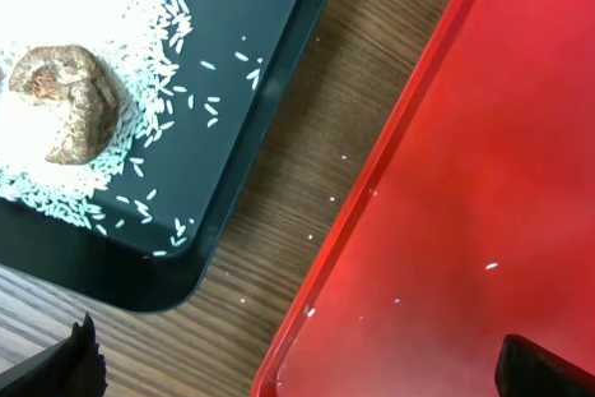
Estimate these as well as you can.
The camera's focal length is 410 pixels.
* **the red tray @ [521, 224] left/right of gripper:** Right.
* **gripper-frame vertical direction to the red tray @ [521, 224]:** Down.
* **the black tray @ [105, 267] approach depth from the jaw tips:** 8.8 cm.
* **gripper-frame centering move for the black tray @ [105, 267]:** Left 8.9 cm / down 3.5 cm.
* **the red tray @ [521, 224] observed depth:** 22.4 cm.
